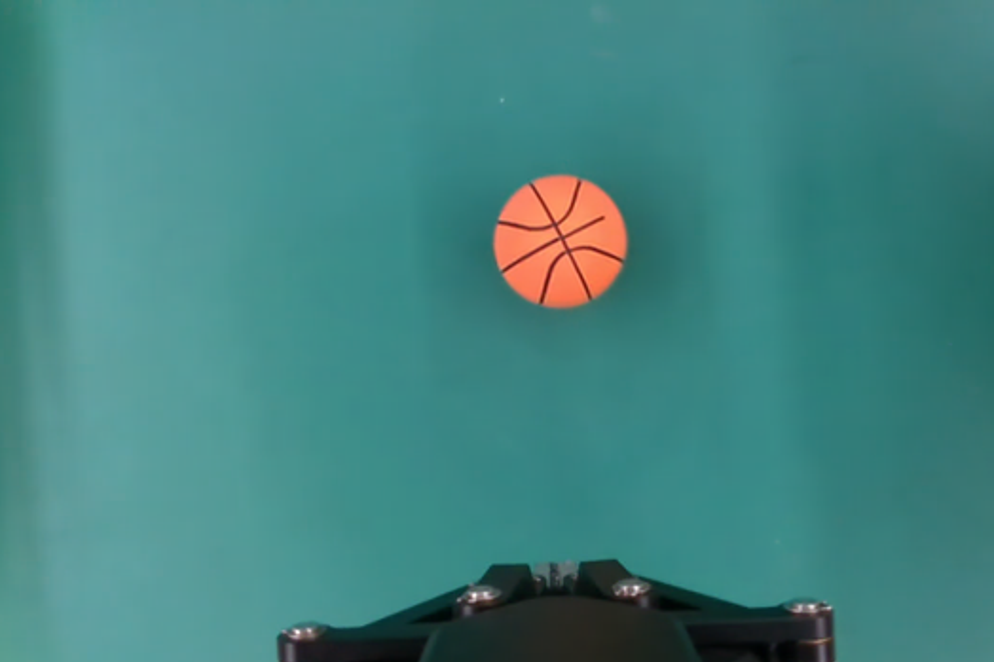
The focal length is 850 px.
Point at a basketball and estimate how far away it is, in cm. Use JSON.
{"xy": [560, 234], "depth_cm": 37.2}
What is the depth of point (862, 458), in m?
0.434
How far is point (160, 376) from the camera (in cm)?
42.7
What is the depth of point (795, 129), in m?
0.423
